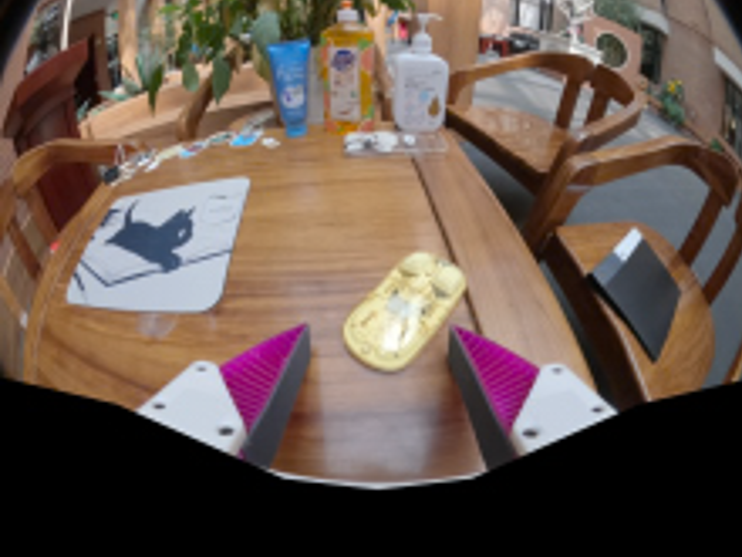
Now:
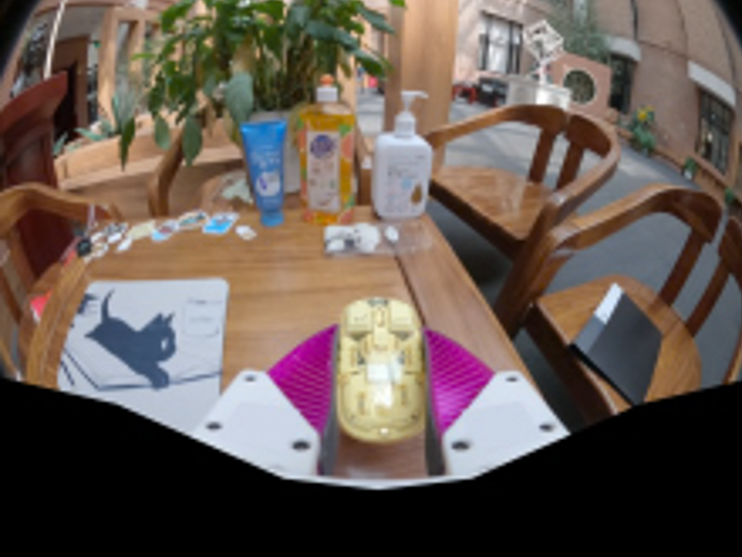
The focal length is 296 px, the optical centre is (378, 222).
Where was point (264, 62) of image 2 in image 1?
[291, 7]
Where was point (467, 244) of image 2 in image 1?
[493, 186]
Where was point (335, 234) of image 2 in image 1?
[355, 139]
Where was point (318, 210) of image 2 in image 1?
[339, 120]
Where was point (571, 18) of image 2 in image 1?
out of view
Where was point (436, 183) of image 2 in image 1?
[462, 119]
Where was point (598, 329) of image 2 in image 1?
[617, 265]
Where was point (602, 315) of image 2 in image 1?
[621, 253]
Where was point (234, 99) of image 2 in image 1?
[261, 35]
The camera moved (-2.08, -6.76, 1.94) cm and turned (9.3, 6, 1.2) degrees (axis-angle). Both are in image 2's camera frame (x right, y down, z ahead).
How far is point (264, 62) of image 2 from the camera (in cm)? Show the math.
Match in image 1: (291, 7)
Lens distortion: too large to triangulate
Depth by eye ≈ 71.4 cm
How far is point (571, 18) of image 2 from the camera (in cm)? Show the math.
Match in image 1: out of view, so can't triangulate
Depth by eye ≈ 519.1 cm
